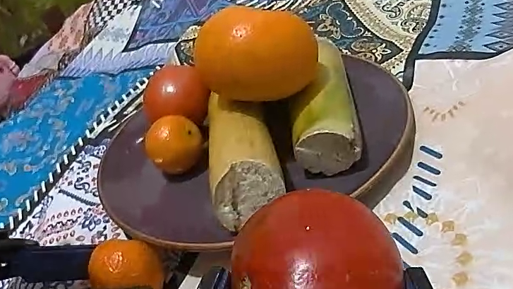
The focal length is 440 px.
If the big orange near (251, 54) were picked up and set down at the brown round plate near (165, 210), it would have traveled across the image to the left.
Along the image's vertical axis, the brown round plate near (165, 210) is displaced from the big orange near (251, 54) in this direction: down.
